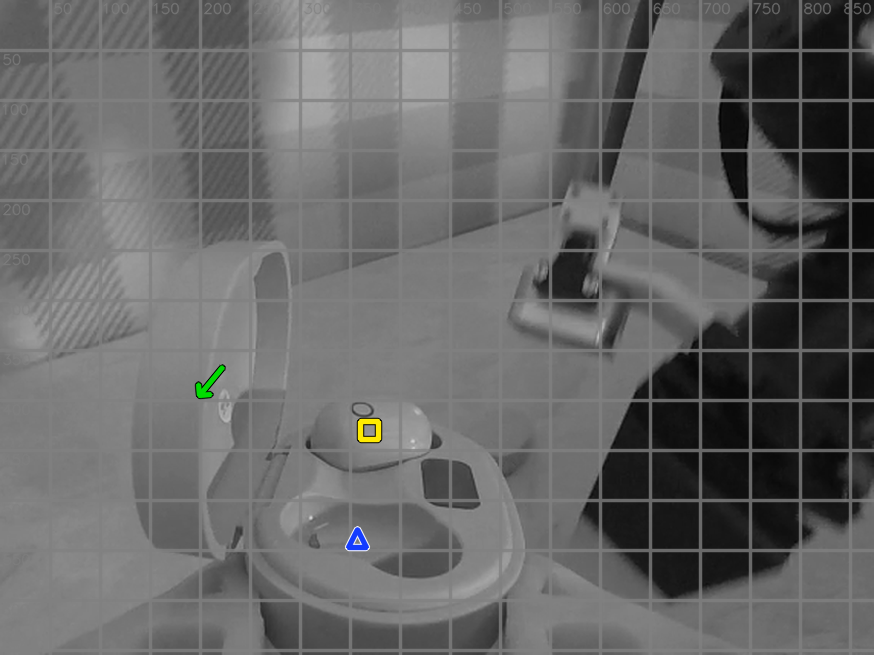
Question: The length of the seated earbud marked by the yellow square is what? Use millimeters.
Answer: My estimate is 21 millimeters.

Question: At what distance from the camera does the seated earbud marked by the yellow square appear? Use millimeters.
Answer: Approximately 97 millimeters.

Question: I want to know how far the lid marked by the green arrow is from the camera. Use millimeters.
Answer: I'd say 61 millimeters.

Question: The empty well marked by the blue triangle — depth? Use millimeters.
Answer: 86 millimeters.

